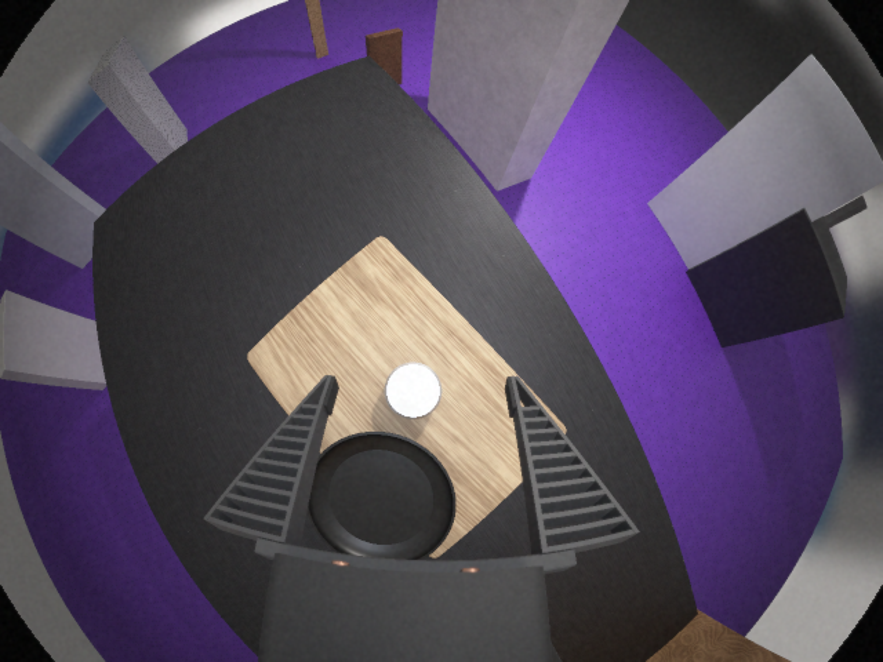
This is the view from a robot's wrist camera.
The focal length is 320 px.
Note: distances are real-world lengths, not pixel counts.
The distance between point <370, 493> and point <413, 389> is 0.19 meters.
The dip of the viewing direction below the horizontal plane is 78°.
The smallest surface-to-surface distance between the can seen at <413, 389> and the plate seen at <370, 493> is 0.03 meters.
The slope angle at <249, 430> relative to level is 0°.
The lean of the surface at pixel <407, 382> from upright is 90°.
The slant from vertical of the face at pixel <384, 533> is 90°.
